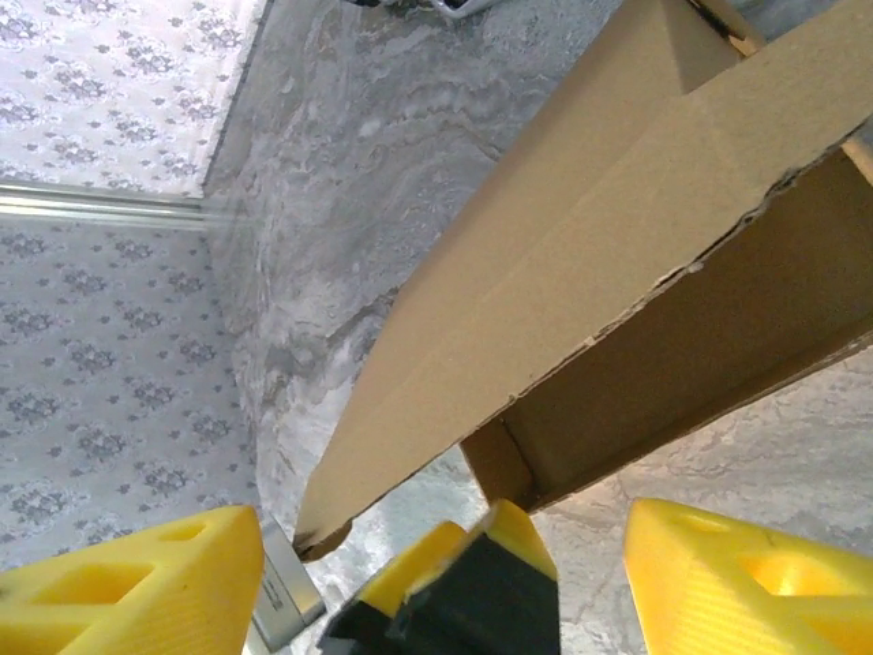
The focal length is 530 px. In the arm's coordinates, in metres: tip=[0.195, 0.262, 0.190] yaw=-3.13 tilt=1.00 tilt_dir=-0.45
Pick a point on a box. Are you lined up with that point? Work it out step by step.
Box: pixel (659, 259)
Spot straight below the gripper: (827, 401)
Error right in the image ≈ 0.021 m (measured parallel to the ground, though from here the point appears left of the landing spot)
Error up in the image ≈ 0.047 m
Image right, in the arm's axes = (cos(yaw), sin(yaw)) = (cos(-3.13), sin(-3.13)) = (-1.000, -0.012)
Image up, in the arm's axes = (-sin(yaw), cos(yaw)) = (0.012, -1.000)
Move = error right · image right + error up · image up = 0.021 · (-1.000, -0.012) + 0.047 · (0.012, -1.000) = (-0.020, -0.047) m
Target = tip + move = (0.195, 0.262) + (-0.020, -0.047) = (0.175, 0.215) m
Distance to move = √((-0.020)² + (-0.047)²) = 0.051 m
Lined up (within 0.02 m)? 0.051 ≥ 0.02, so no
